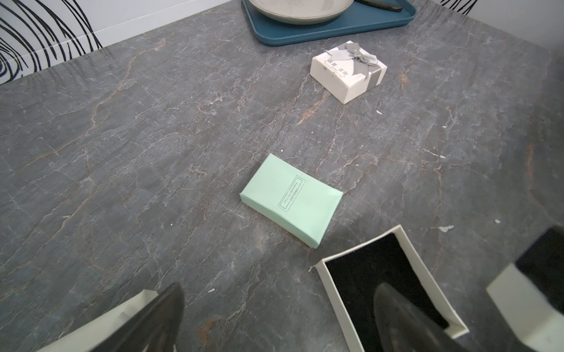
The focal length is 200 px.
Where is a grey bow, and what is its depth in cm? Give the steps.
Pixel: (349, 49)
Edge pixels: (337, 48), (376, 71)
Apparent size = √((376 − 337)² + (71 − 48)²) = 45 px
True size ≈ 6.4 cm
Distance from the camera = focal length × true size ÷ apparent size = 200 × 6.4 ÷ 45 = 28.4 cm
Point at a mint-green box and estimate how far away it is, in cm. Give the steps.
Pixel: (294, 199)
Edge pixels: (251, 178), (329, 221)
Apparent size = √((329 − 251)² + (221 − 178)²) = 89 px
True size ≈ 7.8 cm
Distance from the camera = focal length × true size ÷ apparent size = 200 × 7.8 ÷ 89 = 17.5 cm
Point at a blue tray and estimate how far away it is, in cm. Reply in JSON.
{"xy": [363, 17], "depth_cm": 37.5}
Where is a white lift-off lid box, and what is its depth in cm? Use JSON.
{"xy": [457, 329], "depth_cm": 13.5}
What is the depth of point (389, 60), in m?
0.320
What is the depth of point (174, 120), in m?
0.257
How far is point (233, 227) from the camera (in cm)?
19.3
